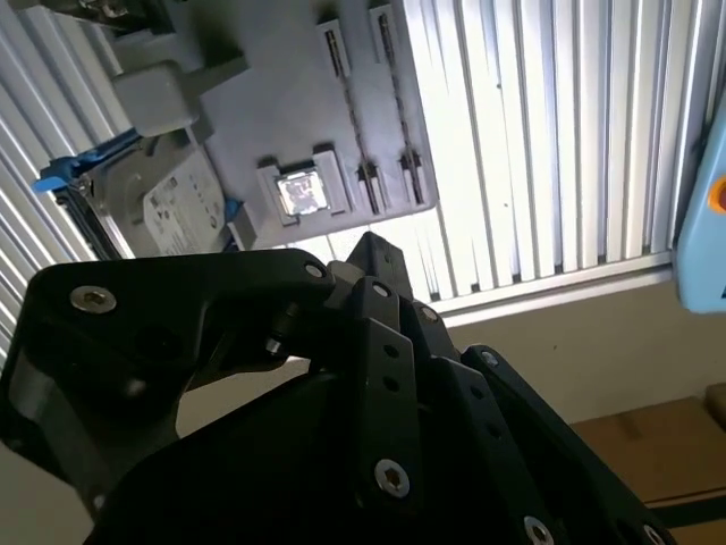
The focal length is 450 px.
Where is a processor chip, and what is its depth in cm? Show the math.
Position in the image: (301, 187)
Edge pixels: (280, 199), (323, 187)
Apparent size = √((323 − 280)² + (199 − 187)²) = 45 px
True size ≈ 3.6 cm
Depth = focal length × true size / apparent size = 450 × 3.6 / 45 = 36.0 cm
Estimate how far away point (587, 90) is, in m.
0.338
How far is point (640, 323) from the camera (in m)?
0.475
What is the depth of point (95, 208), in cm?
22.4
